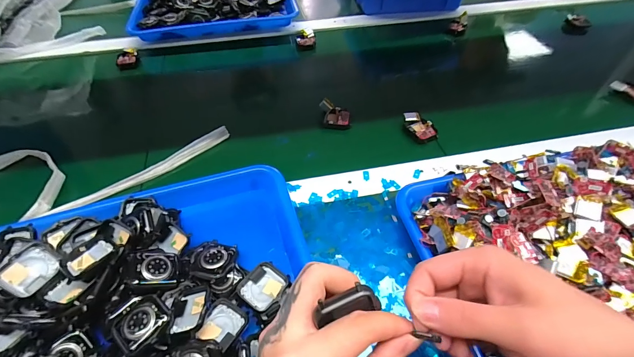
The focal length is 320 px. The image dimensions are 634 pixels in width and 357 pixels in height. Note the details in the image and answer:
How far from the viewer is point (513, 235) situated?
11.29 inches

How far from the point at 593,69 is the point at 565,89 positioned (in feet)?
0.360

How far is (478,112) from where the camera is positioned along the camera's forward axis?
1.409 metres

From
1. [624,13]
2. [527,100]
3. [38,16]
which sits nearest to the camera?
[38,16]

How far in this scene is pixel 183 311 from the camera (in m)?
0.289

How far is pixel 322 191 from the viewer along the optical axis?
401mm

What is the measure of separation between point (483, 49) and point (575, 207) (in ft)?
3.747

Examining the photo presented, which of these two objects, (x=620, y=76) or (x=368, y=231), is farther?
(x=620, y=76)

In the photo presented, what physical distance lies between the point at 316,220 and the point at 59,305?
0.247 m

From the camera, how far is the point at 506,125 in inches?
53.34

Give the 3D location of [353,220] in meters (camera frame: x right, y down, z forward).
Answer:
(0.043, 0.049, 0.378)

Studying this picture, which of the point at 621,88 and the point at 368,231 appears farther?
the point at 621,88

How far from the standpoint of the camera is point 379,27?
0.729m

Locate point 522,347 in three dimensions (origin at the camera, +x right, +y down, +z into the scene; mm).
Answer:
(108, 89, 168)

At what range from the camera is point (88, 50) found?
2.006 feet

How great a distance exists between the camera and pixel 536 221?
291 mm

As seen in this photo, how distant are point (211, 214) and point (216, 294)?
10.8cm

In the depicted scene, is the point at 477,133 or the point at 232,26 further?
the point at 477,133

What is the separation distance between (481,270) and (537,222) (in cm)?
13.4

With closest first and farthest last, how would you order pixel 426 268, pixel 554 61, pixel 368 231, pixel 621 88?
pixel 426 268
pixel 368 231
pixel 621 88
pixel 554 61

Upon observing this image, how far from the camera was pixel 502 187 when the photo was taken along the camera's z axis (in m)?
0.335

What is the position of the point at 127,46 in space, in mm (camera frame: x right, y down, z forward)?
(-364, -254, 616)

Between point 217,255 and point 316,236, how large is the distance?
0.109 meters
